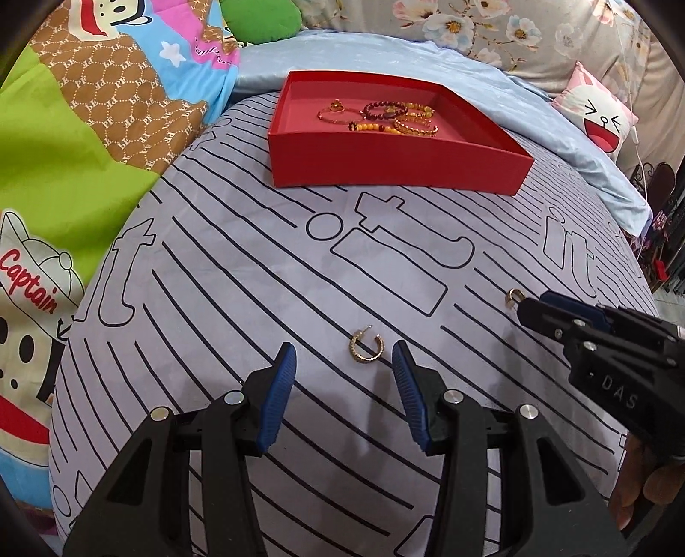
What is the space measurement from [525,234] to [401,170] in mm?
127

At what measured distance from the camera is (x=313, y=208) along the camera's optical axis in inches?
7.35

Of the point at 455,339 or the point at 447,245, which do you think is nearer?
the point at 455,339

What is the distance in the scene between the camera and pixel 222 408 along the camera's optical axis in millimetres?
70

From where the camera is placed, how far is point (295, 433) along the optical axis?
0.107 metres

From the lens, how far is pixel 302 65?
33.3 cm

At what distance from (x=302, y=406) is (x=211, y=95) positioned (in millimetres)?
415

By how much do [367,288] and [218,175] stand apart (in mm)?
167

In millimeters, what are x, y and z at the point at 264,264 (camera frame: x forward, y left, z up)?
(157, 48, 9)

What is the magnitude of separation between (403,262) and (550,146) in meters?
0.483

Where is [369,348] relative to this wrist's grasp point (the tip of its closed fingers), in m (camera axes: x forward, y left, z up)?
(0.004, -0.014, -0.002)

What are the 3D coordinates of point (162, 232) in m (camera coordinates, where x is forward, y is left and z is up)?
(0.165, 0.138, 0.035)

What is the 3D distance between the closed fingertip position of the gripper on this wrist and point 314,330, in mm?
18

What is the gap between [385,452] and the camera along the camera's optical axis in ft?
0.342

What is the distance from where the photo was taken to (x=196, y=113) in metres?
0.262

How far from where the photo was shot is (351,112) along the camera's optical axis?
0.985 feet

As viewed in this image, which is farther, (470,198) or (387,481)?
(470,198)

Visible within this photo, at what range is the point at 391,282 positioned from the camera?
0.516 feet

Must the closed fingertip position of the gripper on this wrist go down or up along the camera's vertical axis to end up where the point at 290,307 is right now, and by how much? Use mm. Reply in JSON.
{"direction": "up", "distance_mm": 19}

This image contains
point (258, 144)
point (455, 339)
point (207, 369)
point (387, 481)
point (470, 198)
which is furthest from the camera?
point (258, 144)

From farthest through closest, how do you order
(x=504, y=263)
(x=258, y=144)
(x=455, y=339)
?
(x=258, y=144) → (x=504, y=263) → (x=455, y=339)

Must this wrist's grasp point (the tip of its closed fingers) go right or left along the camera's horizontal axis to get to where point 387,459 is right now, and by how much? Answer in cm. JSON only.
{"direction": "right", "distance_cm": 2.1}

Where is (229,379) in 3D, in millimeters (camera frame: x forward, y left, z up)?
(118, 57, -51)

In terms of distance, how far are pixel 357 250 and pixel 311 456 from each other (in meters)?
0.122

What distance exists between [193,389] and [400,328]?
0.117 meters

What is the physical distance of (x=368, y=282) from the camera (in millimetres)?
156

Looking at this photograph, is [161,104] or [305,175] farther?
[161,104]
